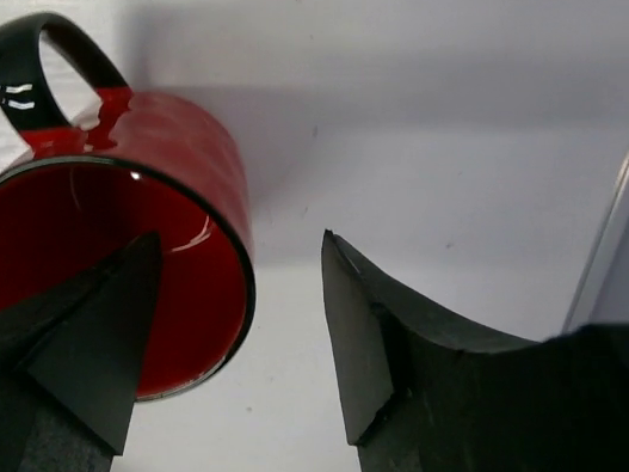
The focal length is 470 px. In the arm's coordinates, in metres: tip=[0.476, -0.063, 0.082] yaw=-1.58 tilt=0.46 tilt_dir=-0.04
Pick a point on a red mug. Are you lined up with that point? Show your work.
Red mug: at (145, 163)
Spot straight below the gripper: (239, 243)
Gap right in the image ≈ -0.023 m
Gap up in the image ≈ 0.034 m
Image right, in the arm's axes = (cos(yaw), sin(yaw)) = (cos(-1.58), sin(-1.58)) = (-0.009, -1.000)
Image up, in the arm's axes = (-sin(yaw), cos(yaw)) = (1.000, -0.009)
Move = gap right × image right + gap up × image up = -0.023 × (-0.009, -1.000) + 0.034 × (1.000, -0.009) = (0.034, 0.023) m
New position = tip + move = (0.476, -0.063) + (0.034, 0.023) = (0.510, -0.040) m
Distance to move = √(0.034² + 0.023²) = 0.041 m
Lined up (within 0.02 m)? 0.041 ≥ 0.02, so no
